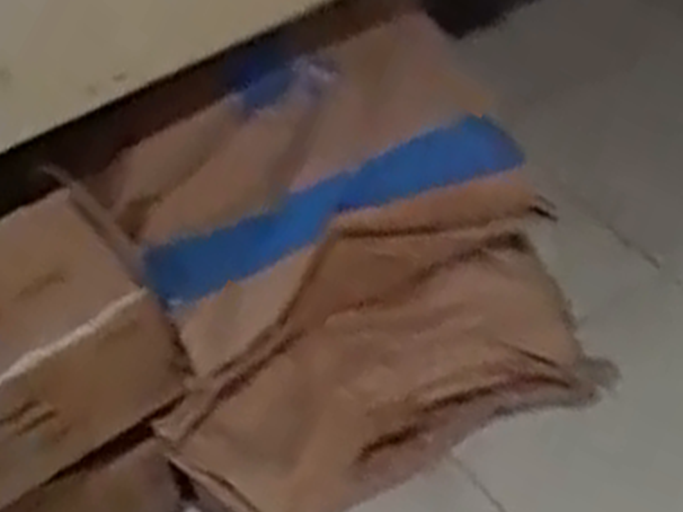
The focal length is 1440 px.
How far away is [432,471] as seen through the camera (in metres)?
1.665

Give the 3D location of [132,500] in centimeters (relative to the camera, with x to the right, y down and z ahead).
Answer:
(-24.6, 28.7, 168.8)

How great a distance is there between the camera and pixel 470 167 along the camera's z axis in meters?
1.576

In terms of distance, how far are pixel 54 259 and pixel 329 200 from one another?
36.1 centimetres

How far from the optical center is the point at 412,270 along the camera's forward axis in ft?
5.270

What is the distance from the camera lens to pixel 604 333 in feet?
6.309

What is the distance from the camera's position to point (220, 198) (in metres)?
1.534

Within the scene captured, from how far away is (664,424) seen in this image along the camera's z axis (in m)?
1.874

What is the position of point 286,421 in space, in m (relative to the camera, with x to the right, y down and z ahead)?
(-0.064, 0.193, 1.676)

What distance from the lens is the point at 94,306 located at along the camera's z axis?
1.288m

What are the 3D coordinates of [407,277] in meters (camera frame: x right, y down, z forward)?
(0.073, 0.024, 1.614)

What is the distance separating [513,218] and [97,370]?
0.478m

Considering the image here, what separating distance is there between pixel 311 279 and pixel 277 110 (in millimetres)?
189

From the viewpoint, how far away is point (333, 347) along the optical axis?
5.445 ft

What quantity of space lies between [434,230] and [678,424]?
50.9 centimetres

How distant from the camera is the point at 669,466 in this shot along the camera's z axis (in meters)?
1.854

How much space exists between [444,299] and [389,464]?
20.8cm

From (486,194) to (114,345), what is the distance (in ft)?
1.437
